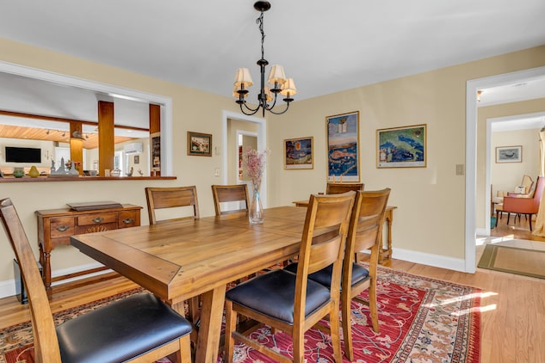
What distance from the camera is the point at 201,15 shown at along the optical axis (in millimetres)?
2124

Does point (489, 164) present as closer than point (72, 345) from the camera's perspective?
No

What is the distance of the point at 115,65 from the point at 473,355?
13.1ft

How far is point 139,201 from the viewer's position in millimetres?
3309

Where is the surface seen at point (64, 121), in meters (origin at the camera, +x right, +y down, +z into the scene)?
(-4.51, -1.30, 5.94)

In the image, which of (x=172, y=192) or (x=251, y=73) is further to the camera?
(x=251, y=73)

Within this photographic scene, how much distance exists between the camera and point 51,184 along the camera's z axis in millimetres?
2709

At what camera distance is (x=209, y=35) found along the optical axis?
2427 mm

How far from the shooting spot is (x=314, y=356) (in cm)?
161

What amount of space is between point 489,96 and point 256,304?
16.3ft

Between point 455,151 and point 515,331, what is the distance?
1.91m

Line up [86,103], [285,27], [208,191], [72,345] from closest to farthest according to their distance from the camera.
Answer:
[72,345]
[285,27]
[208,191]
[86,103]

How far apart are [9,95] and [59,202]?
2.86 m

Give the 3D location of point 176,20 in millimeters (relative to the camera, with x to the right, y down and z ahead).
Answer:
(-763, -1290, 2191)

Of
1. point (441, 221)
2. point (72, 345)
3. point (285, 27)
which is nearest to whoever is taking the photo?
point (72, 345)

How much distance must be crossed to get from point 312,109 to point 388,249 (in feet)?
7.70

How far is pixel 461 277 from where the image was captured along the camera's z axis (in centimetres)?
290

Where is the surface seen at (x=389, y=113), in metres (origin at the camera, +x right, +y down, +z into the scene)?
(1.53, -0.88, 3.57)

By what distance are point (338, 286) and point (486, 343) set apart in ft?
3.74

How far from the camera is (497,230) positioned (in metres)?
5.27

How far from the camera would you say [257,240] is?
1.40 m

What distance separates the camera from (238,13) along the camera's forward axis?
2094 mm
